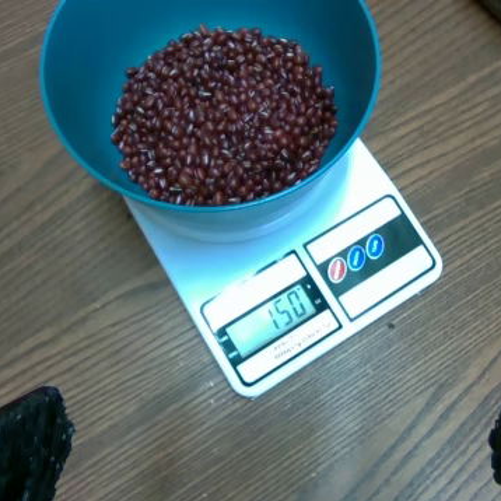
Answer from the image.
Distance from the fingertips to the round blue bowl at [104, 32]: 24.9 centimetres.
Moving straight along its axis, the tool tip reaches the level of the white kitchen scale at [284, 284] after 17.0 centimetres.
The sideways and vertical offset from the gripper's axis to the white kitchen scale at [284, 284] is 0.4 centimetres to the left and 6.7 centimetres down.
